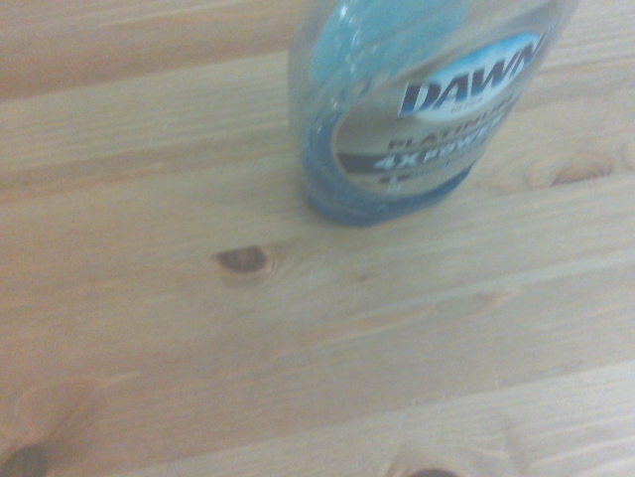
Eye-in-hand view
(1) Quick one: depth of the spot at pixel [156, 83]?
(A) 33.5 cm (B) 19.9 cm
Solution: (A)
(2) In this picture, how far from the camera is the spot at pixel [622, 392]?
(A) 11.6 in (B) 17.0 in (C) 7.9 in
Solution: (A)
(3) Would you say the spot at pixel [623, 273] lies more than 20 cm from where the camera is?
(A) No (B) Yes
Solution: (B)
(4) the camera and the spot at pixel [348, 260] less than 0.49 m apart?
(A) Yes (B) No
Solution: (A)
